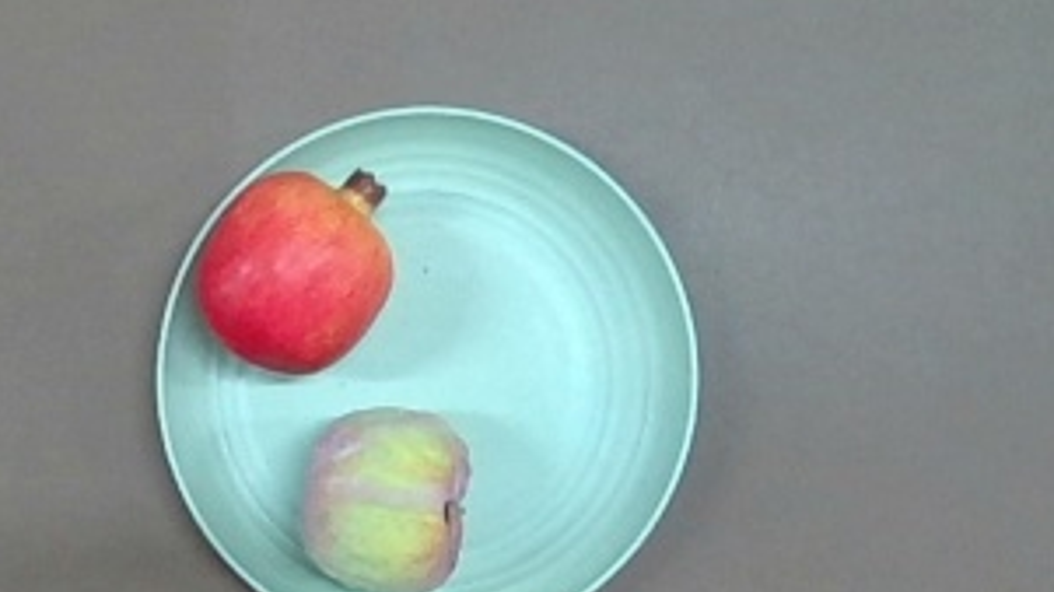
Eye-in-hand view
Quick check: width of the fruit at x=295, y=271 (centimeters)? 7 cm
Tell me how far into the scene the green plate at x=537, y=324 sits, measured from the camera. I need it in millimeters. 582 mm
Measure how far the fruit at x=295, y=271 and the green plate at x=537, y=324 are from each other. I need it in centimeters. 12 cm
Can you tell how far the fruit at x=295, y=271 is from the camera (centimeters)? 52 cm
